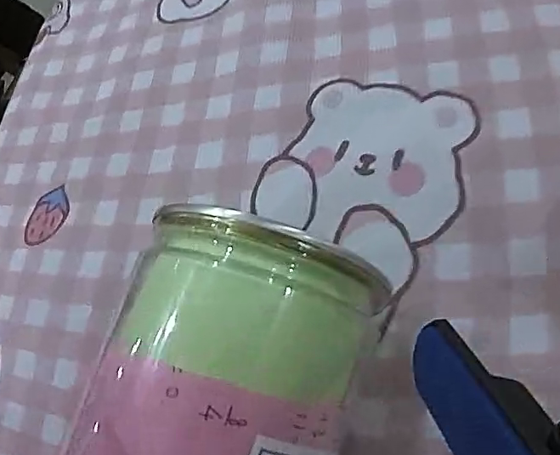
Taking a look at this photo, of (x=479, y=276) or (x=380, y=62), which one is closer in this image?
(x=479, y=276)

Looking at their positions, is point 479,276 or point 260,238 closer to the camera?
point 260,238

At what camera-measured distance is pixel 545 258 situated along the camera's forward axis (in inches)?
5.87

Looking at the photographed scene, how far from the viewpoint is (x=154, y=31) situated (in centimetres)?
26.3

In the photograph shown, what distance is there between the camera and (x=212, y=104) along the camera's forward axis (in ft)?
0.737

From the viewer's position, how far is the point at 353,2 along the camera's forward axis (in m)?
0.218

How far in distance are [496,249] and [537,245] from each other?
0.045 feet

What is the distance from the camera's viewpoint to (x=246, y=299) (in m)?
0.104

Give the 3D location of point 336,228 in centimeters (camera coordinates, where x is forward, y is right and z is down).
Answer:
(18.0, 1.9, 0.0)

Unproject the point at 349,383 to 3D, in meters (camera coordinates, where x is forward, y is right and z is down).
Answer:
(0.116, 0.017, 0.036)

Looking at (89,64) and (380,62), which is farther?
(89,64)

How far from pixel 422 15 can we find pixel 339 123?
6.2cm

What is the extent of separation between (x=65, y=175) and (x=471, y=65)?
19.1cm

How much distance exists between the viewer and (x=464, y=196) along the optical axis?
16.7 cm

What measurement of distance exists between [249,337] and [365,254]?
0.079 m

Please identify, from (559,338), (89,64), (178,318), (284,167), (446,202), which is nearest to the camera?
(178,318)

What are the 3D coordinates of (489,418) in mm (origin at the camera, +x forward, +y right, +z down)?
(84, 38, 34)

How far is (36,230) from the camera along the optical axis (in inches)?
9.18

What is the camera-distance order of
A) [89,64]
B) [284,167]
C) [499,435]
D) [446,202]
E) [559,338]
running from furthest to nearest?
[89,64], [284,167], [446,202], [559,338], [499,435]

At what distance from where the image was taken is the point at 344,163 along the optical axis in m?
0.189

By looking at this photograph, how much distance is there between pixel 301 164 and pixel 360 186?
0.026 meters

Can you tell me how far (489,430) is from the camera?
8.4cm

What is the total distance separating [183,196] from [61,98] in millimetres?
118
